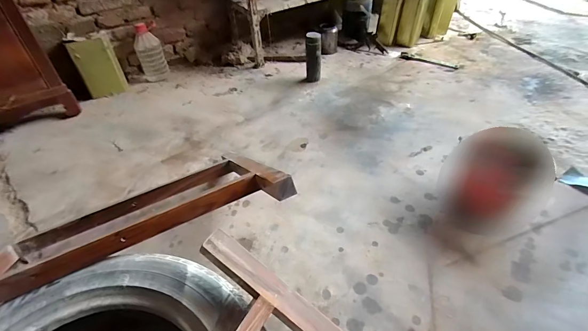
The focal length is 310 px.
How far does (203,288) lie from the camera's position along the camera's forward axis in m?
0.546

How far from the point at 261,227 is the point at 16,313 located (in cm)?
51.7

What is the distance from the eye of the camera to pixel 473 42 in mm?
1671

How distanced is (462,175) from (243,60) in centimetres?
116.3

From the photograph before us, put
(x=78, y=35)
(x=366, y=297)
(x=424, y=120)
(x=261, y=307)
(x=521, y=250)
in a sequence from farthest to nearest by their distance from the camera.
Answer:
(x=78, y=35) → (x=424, y=120) → (x=521, y=250) → (x=366, y=297) → (x=261, y=307)

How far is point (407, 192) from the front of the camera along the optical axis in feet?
3.105

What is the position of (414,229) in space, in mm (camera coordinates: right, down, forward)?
(325, 172, 848)

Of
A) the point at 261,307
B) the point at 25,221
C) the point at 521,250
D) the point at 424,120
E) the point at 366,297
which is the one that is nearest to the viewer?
the point at 261,307

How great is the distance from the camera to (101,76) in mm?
1396

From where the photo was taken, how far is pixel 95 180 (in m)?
1.032

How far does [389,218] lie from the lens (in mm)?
878

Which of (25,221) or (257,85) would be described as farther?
(257,85)

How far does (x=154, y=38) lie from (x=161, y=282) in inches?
48.76

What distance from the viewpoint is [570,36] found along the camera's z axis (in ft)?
5.578

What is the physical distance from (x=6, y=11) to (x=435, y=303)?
1610 millimetres

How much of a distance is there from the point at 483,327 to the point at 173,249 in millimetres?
759

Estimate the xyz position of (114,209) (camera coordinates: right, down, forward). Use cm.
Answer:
(-48.4, 11.7, 84.7)

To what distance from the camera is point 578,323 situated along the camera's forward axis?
2.143ft

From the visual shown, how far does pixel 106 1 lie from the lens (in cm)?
133.3

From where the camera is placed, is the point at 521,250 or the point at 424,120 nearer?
the point at 521,250

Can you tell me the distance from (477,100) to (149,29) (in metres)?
1.482

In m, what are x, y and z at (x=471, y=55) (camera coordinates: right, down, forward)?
(0.876, -0.544, 1.552)

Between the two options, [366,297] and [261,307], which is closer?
[261,307]
